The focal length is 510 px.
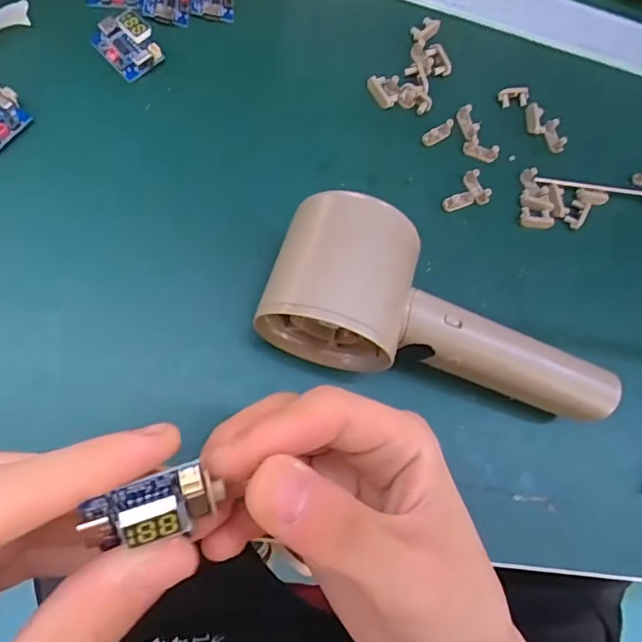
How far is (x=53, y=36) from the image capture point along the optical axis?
0.804ft

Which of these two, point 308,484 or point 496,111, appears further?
point 496,111

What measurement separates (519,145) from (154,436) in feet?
0.85

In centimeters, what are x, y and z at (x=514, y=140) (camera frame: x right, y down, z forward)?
(11.0, -10.3, 29.1)

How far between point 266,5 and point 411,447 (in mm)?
244

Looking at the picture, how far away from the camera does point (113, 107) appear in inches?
9.61

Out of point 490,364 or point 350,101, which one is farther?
point 350,101

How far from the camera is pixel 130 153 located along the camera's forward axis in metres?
0.24

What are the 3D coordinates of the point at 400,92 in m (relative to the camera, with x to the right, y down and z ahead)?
(0.043, -0.124, 0.277)

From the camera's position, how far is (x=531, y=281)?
27.4cm

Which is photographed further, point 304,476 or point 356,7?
point 356,7

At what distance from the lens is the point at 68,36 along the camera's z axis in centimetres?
24.6

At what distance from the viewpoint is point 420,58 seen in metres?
0.29

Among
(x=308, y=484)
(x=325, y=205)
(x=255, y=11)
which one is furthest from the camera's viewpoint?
(x=255, y=11)

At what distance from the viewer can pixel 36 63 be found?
239 millimetres

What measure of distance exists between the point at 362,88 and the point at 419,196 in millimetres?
67

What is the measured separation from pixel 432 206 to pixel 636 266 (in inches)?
4.86

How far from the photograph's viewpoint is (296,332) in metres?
0.22

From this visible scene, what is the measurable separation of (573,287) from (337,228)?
0.496ft

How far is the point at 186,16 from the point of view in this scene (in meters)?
0.26

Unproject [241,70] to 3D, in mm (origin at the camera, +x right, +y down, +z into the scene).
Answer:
(-41, -129, 263)

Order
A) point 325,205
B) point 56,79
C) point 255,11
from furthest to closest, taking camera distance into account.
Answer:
point 255,11 → point 56,79 → point 325,205
